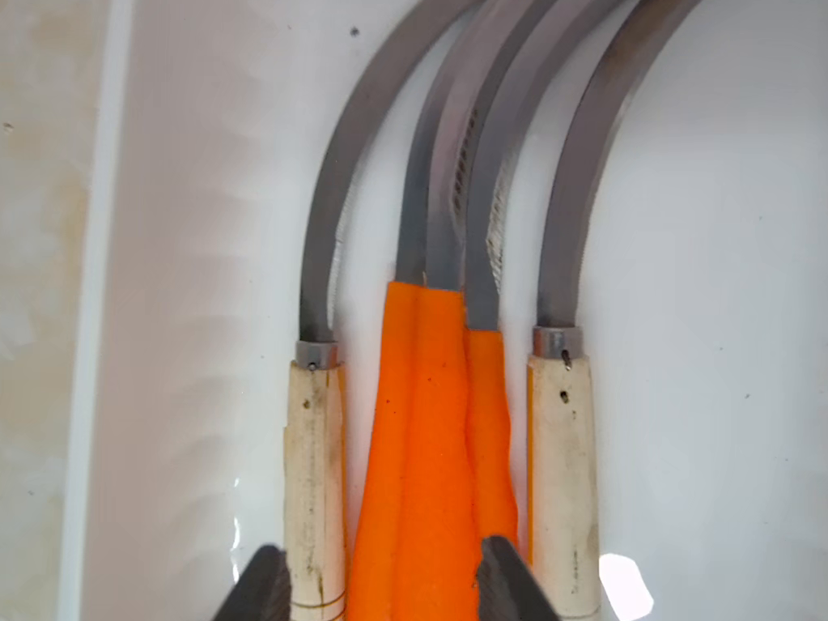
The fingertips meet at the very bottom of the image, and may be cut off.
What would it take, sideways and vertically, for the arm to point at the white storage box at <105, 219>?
Shift it 8.2 cm left and 3.0 cm up.

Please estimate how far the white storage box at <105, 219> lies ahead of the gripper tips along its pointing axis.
That'd be 8.2 cm.

